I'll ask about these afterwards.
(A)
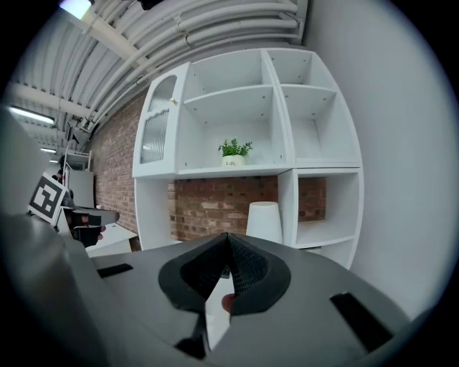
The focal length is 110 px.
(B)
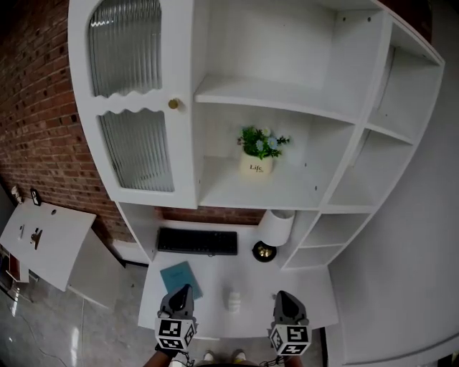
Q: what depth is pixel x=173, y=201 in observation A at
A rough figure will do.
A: Looks like 749 mm.
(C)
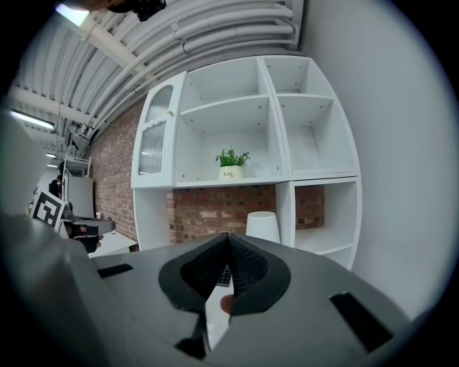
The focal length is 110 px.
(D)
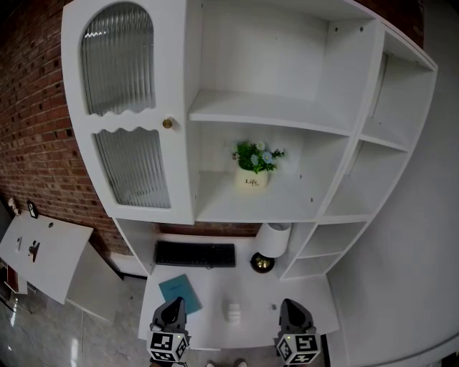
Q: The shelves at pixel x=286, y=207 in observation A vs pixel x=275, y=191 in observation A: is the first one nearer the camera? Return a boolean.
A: True
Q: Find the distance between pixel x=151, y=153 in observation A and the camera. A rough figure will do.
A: 421 mm, roughly.
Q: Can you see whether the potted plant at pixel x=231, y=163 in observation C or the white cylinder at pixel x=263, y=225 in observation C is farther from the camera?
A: The potted plant is more distant.
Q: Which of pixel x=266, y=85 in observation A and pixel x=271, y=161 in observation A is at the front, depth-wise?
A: That's pixel x=266, y=85 in observation A.
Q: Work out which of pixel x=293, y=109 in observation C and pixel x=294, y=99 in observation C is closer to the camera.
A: Pretty sure it's pixel x=294, y=99 in observation C.
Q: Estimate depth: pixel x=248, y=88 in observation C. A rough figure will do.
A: Its depth is about 569 mm.
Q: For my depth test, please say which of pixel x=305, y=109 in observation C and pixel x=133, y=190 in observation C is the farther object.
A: Pixel x=133, y=190 in observation C is farther.
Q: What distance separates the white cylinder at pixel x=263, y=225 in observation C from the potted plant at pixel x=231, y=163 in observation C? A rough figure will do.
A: I'd say 298 mm.
